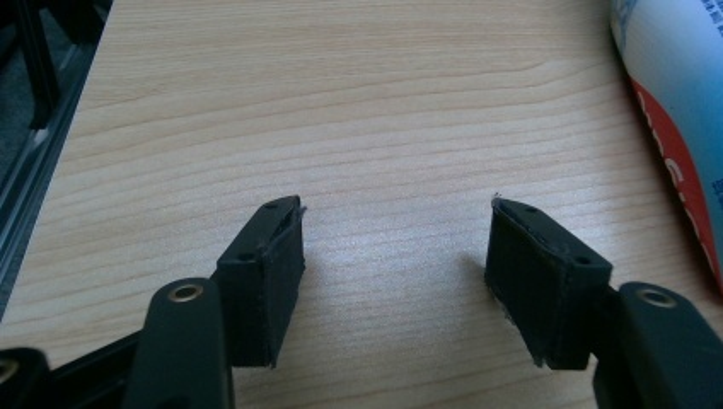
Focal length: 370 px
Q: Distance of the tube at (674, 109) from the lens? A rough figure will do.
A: From the lens, the tube at (674, 109) is about 0.12 metres away.
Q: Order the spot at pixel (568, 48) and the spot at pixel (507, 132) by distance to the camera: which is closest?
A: Of the spot at pixel (568, 48) and the spot at pixel (507, 132), the lower depth value goes to the spot at pixel (507, 132).
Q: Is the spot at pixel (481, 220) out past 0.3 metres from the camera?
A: No
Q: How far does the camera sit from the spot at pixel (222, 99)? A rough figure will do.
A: Seen from the camera, the spot at pixel (222, 99) lies at a depth of 0.14 metres.
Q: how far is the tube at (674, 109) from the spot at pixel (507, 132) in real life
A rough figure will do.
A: The actual distance between the spot at pixel (507, 132) and the tube at (674, 109) is close to 0.05 metres.
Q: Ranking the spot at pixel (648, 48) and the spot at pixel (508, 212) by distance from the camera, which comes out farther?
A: Measured from the camera, the farther of the spot at pixel (648, 48) and the spot at pixel (508, 212) is the spot at pixel (648, 48).
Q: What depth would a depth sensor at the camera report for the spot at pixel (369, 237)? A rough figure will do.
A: The spot at pixel (369, 237) has a depth from the camera of 0.12 metres.
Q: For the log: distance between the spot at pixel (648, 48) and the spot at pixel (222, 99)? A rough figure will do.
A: The straight-line distance between the spot at pixel (648, 48) and the spot at pixel (222, 99) is 0.16 metres.
